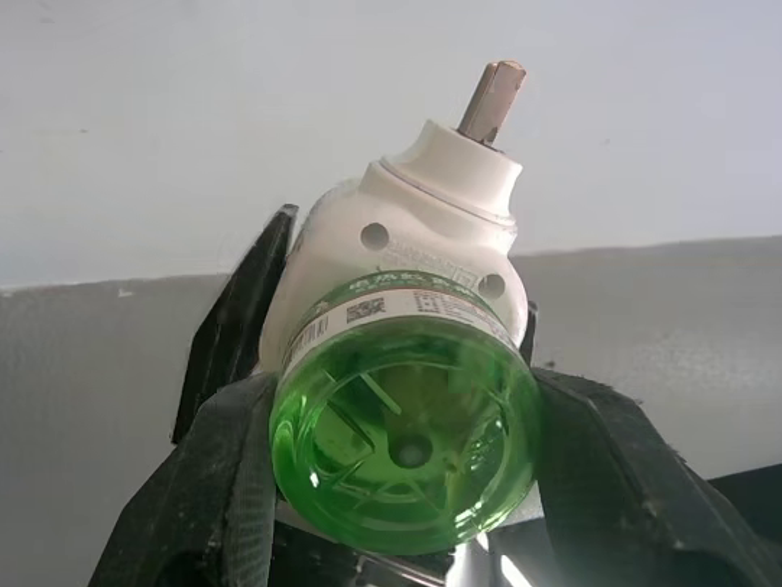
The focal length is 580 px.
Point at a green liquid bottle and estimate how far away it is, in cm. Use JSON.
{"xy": [405, 427], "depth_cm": 9.0}
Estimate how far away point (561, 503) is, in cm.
8.4
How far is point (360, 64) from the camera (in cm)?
34.0
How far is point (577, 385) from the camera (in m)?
0.086
